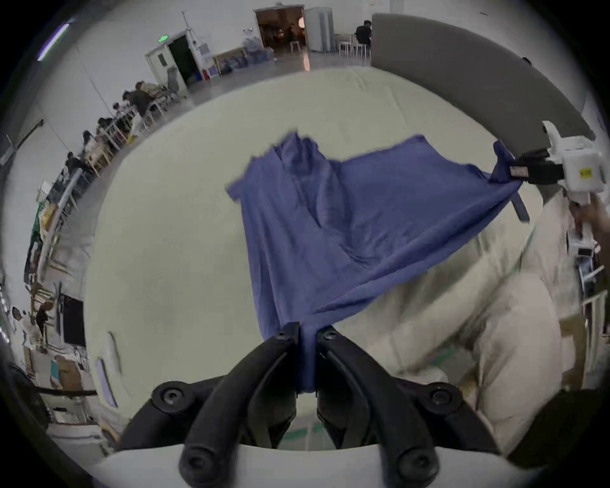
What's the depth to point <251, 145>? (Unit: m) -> 0.477 meters
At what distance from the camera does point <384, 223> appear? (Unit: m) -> 0.249 meters
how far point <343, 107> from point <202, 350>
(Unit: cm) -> 81.9 centimeters
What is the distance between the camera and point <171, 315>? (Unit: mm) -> 289 millimeters
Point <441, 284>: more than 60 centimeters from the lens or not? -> no
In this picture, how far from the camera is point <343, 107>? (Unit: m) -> 0.534 meters
